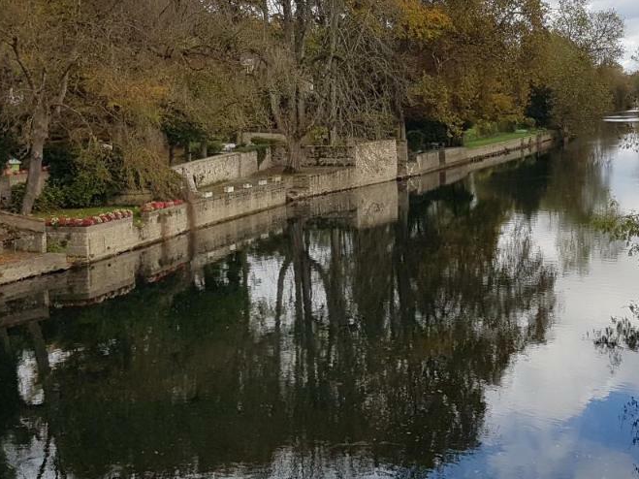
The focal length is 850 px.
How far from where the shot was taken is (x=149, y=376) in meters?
16.7

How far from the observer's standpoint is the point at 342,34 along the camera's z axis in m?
37.8

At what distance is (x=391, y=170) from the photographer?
46.9 meters

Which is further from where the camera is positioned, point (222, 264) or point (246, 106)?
point (246, 106)

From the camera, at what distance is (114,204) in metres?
29.9

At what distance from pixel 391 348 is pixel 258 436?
5.04 meters

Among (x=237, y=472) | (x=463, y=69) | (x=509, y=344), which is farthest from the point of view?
(x=463, y=69)

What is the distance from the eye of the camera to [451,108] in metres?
46.6

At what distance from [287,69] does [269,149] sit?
812 cm

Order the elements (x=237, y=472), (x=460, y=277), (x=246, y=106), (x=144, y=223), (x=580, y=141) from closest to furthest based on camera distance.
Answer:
(x=237, y=472) < (x=460, y=277) < (x=144, y=223) < (x=246, y=106) < (x=580, y=141)

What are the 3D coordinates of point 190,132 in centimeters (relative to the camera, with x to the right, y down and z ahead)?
(-525, -440, 3514)

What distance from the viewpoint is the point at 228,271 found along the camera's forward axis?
2567cm

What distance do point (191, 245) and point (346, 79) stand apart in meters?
12.6

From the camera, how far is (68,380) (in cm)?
1652

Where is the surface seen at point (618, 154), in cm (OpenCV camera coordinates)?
(2170, -614, 6026)

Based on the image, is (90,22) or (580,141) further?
(580,141)

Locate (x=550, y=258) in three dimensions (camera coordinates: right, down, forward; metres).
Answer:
(7.08, 0.58, 25.75)

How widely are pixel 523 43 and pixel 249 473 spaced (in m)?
39.2

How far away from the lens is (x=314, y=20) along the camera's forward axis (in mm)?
37865

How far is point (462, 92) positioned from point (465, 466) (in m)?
35.1

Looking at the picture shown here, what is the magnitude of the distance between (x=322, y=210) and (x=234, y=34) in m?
8.43

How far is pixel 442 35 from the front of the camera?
4435cm
